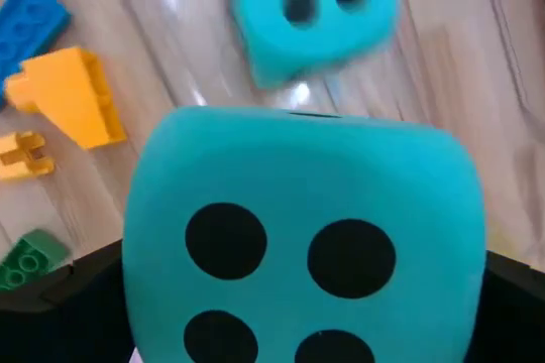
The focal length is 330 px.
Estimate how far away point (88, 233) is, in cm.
25.8
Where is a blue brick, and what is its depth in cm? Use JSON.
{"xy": [28, 23], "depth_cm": 21.7}
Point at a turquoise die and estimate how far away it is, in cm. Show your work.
Location: (304, 230)
Opposite edges: (124, 234), (484, 234)
Apparent span = 484 - 124 = 360 px
Actual span ~ 7.3 cm
Depth = focal length * actual span / apparent span = 330 * 7.3 / 360 = 6.7 cm
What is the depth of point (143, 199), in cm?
6.8
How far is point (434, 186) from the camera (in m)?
0.061
